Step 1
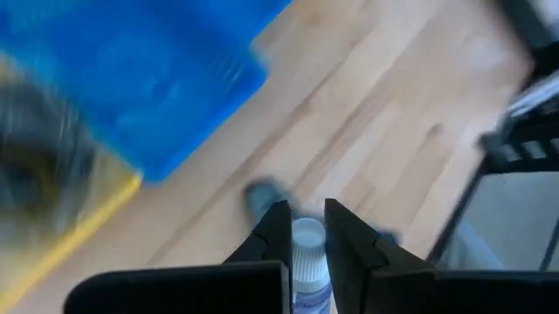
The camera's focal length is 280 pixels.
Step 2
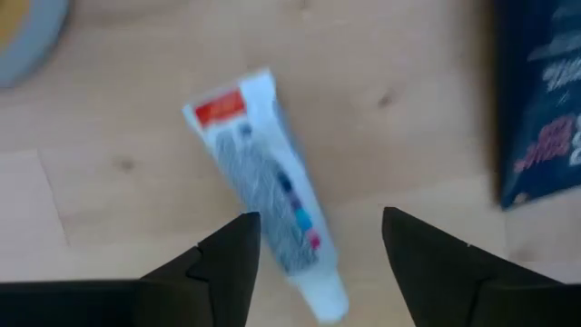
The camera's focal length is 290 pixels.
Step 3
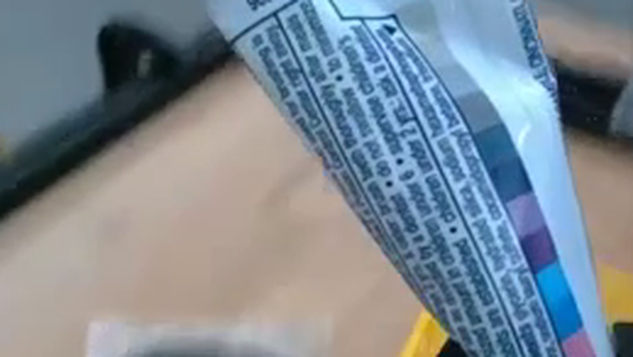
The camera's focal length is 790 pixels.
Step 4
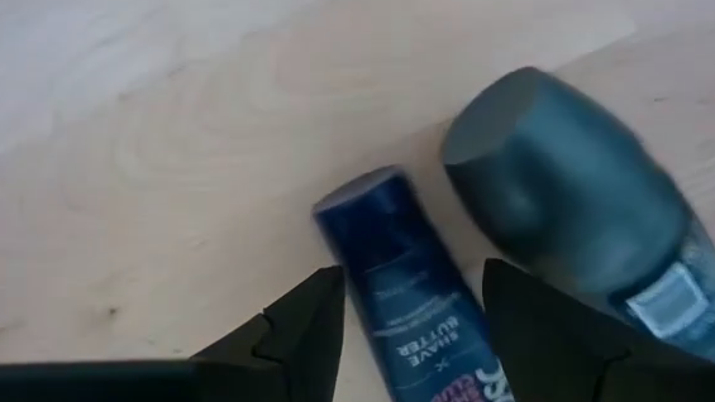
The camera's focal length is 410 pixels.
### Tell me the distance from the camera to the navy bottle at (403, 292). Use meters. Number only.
0.110

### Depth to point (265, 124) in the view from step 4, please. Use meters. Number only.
0.124

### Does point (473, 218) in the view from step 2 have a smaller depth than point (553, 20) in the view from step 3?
Yes

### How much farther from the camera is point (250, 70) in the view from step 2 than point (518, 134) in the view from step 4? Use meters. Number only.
0.034

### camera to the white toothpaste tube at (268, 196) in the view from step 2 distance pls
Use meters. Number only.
0.114

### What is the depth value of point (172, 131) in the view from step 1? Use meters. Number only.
0.228

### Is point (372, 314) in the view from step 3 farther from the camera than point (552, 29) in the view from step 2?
Yes

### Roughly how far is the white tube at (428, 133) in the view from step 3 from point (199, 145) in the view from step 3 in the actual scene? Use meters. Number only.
0.456

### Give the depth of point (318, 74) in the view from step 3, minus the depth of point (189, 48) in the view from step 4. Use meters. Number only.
-0.041

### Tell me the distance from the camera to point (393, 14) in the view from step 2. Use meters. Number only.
0.116

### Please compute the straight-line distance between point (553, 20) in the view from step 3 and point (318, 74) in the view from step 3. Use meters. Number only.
0.615

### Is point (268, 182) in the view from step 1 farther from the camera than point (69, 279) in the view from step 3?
No

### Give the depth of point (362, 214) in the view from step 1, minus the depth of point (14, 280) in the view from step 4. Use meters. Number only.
0.168

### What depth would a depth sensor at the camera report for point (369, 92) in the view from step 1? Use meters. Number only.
0.319

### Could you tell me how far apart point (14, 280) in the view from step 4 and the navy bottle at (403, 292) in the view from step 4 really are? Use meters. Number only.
0.120

